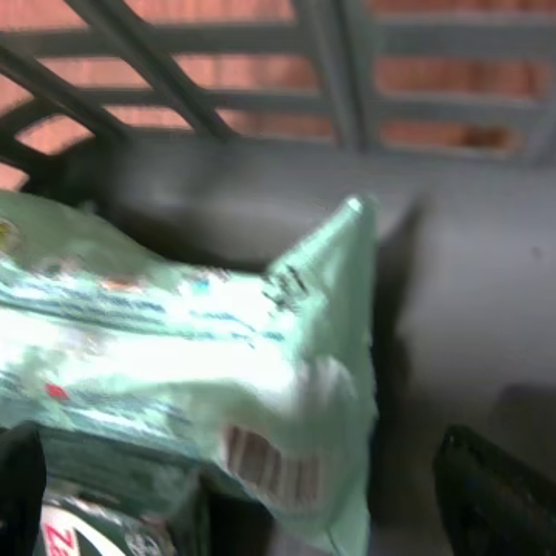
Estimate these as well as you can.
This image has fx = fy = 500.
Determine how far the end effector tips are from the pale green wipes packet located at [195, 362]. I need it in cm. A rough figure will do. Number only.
2
